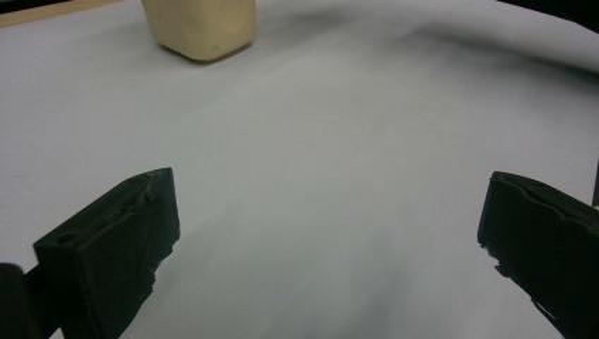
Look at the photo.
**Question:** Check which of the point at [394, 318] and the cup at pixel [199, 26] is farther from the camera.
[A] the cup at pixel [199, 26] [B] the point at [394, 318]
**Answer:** A

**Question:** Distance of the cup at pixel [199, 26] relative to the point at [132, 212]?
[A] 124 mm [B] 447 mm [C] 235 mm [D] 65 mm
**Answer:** C

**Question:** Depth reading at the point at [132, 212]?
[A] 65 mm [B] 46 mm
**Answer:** A

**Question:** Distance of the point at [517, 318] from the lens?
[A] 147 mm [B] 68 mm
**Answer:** A

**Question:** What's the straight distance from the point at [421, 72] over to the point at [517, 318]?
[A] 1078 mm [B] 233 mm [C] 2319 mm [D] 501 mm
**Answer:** B

